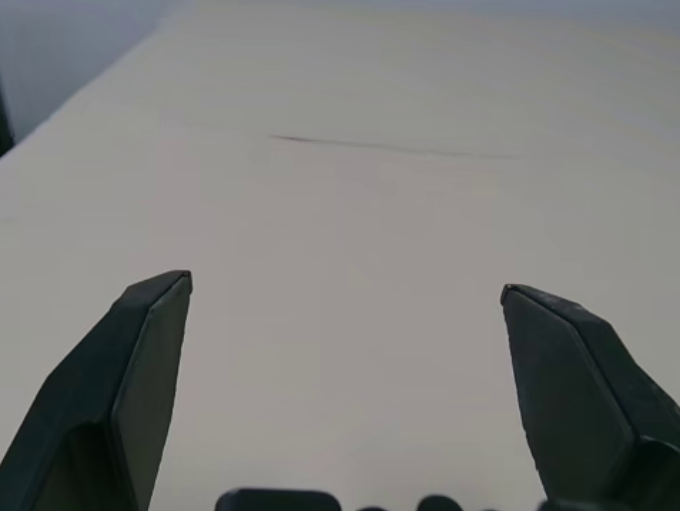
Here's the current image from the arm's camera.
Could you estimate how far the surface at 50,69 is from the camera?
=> 127.6 cm
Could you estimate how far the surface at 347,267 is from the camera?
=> 30.8 cm
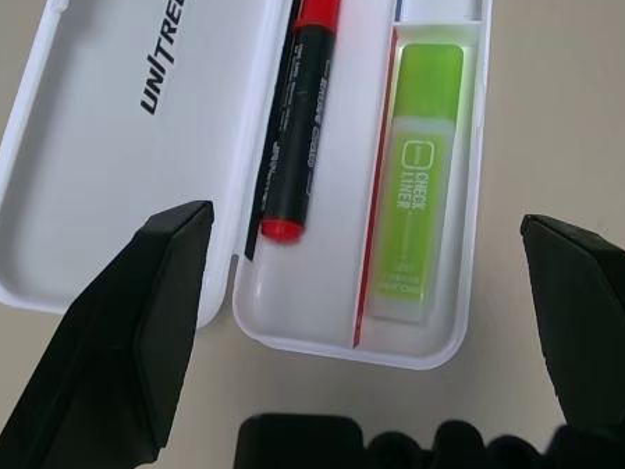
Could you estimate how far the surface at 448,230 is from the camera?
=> 20.6 cm
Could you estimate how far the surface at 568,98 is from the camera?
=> 20.8 cm
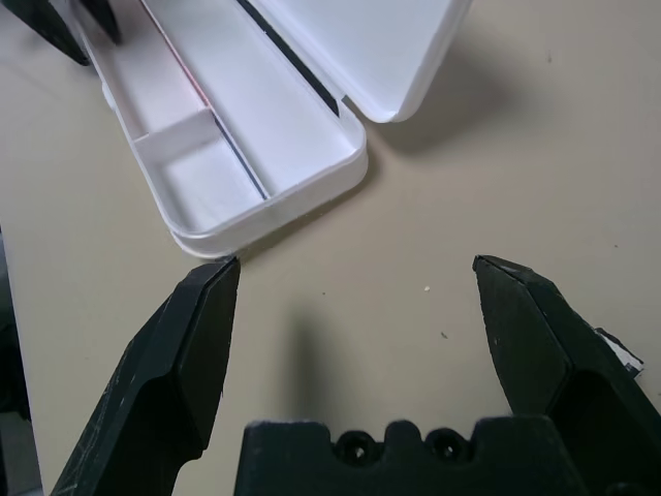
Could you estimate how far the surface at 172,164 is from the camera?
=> 18.8 cm
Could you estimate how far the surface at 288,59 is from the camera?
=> 19.7 cm
